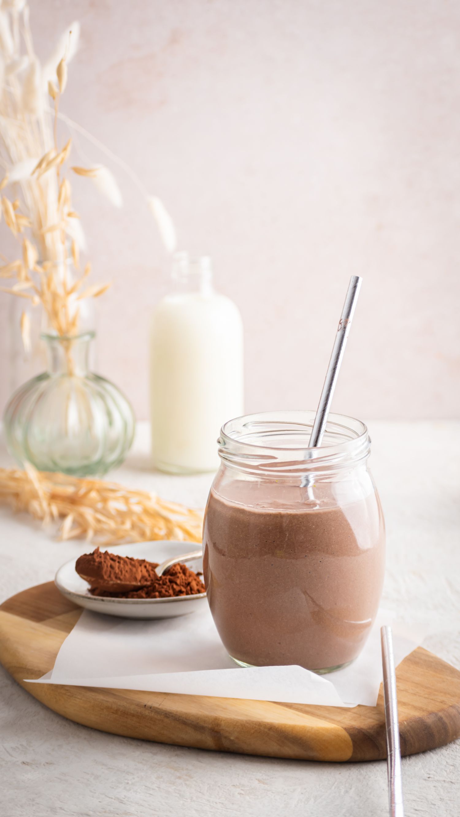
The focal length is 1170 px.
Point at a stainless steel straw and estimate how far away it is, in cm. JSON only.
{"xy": [333, 367], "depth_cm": 60.6}
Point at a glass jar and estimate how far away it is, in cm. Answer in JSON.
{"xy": [293, 541], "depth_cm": 58.7}
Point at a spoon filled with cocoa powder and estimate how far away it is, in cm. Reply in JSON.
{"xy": [139, 577], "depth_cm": 67.6}
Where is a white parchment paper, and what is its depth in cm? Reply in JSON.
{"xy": [208, 662], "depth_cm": 62.8}
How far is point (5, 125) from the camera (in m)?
0.994
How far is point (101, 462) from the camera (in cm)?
106.4
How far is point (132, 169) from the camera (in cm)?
120.6
